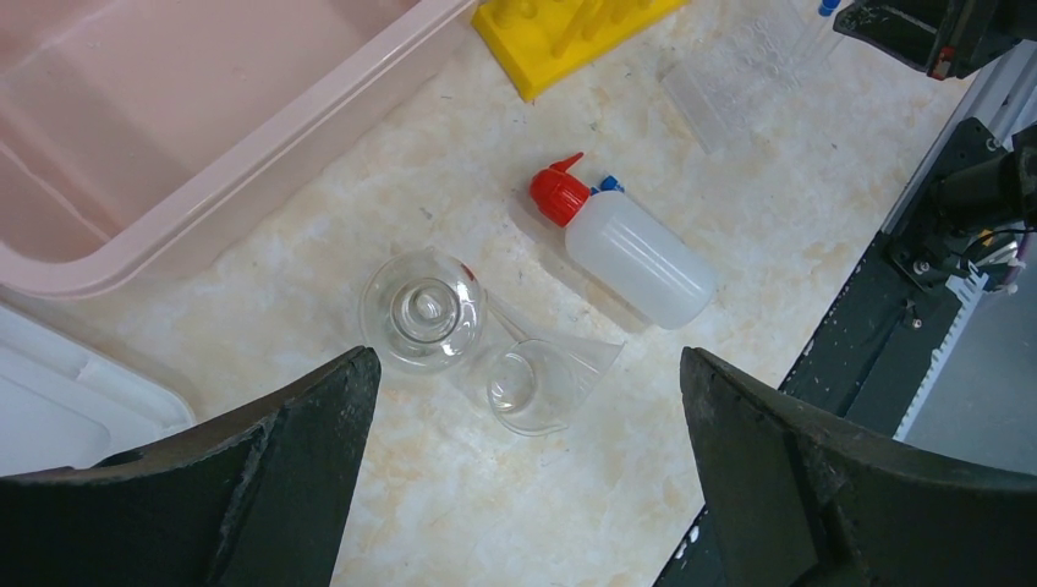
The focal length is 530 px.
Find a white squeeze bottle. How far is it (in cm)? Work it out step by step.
Position in the image: (624, 247)
Edges: (539, 173), (700, 313)
Size in the image = √((700 − 539)² + (313 − 173)²) = 213 px
Real size ≈ 15.0 cm
Distance = focal length × real size ÷ size in the image = 530 × 15.0 ÷ 213 = 37.3 cm
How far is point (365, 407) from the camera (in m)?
0.138
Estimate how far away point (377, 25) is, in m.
0.382
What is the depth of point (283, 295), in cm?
34.8
